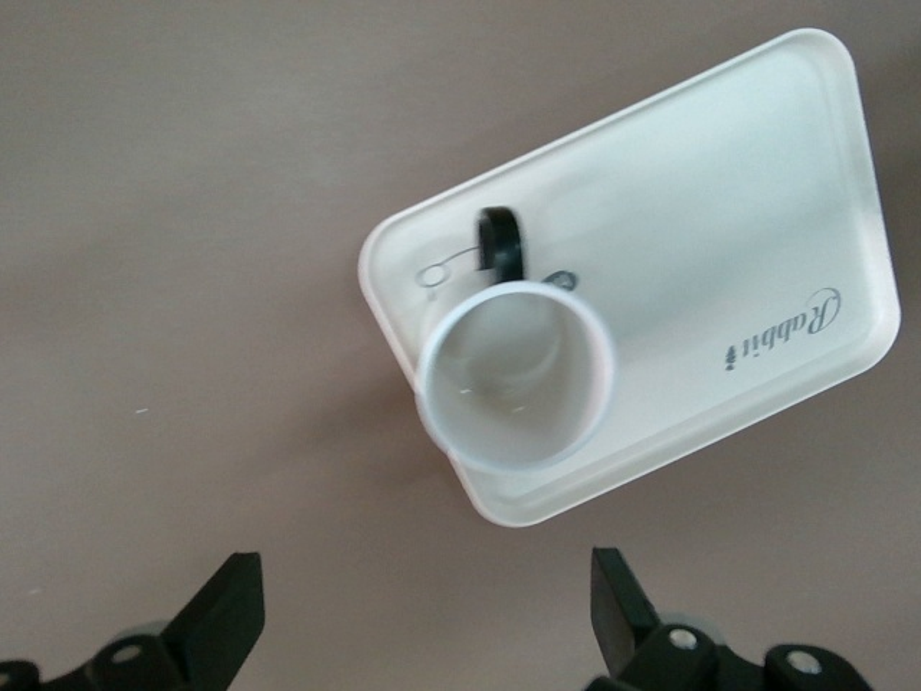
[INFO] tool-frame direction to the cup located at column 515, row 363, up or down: up
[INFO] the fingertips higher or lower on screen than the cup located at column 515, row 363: lower
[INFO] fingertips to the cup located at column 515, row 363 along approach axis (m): 0.192
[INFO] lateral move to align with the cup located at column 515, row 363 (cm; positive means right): +4.2
